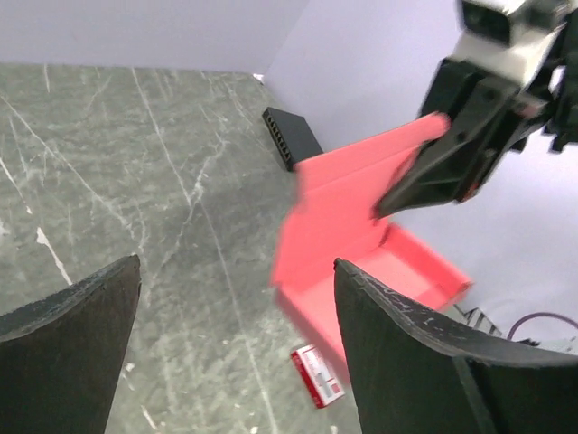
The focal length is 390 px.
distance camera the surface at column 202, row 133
The depth is 65.9 centimeters.
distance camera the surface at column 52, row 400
The depth is 7.8 centimeters.
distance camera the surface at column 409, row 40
The depth is 76.5 centimeters.
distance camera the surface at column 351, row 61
The depth is 83.8 centimeters.
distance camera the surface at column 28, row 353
The depth is 6.9 centimeters.
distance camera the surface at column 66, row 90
The depth is 53.6 centimeters.
